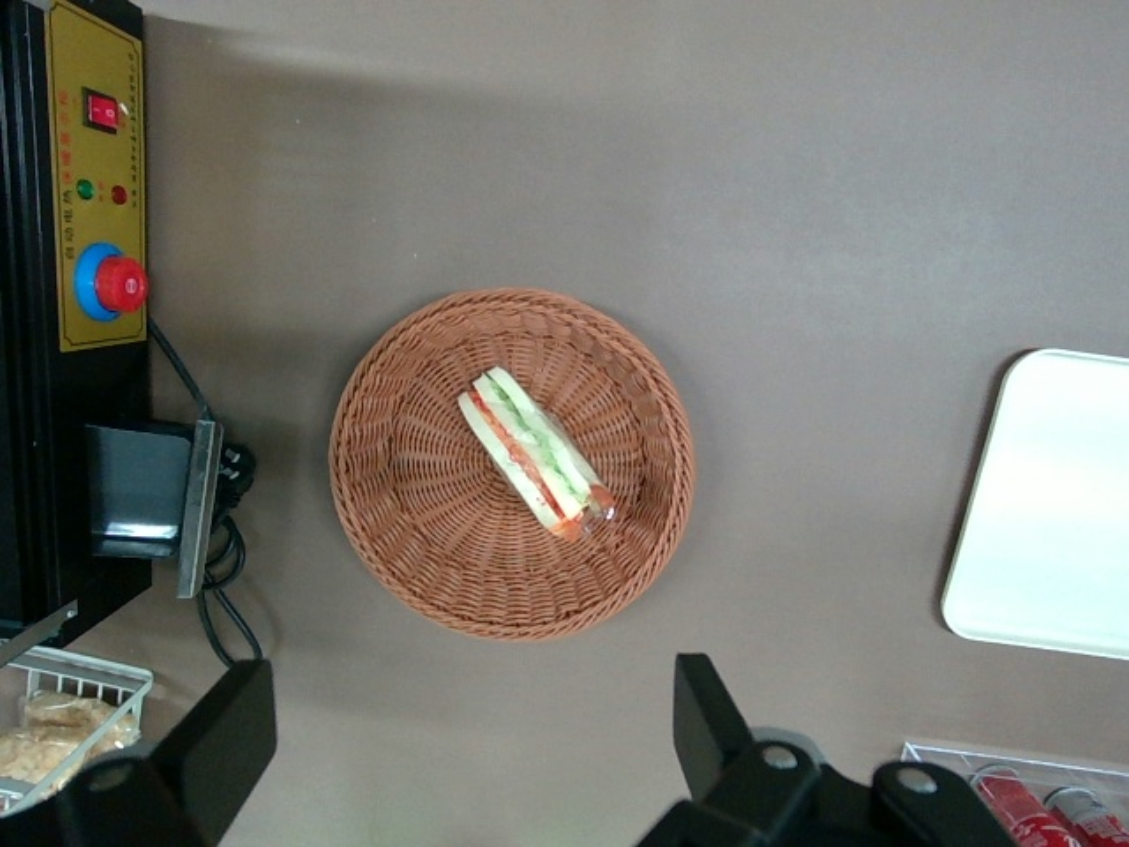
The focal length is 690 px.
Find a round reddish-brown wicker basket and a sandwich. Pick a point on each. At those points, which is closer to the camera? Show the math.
Round reddish-brown wicker basket: pixel (381, 512), depth ~ 58.4 cm
Sandwich: pixel (533, 450), depth ~ 49.7 cm
Compare the depths: 49.7 < 58.4
Closer to the camera: sandwich
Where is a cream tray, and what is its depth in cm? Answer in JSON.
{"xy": [1050, 512], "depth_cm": 59.0}
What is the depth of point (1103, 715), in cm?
63.5
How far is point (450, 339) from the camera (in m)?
0.554
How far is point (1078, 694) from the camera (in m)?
0.631
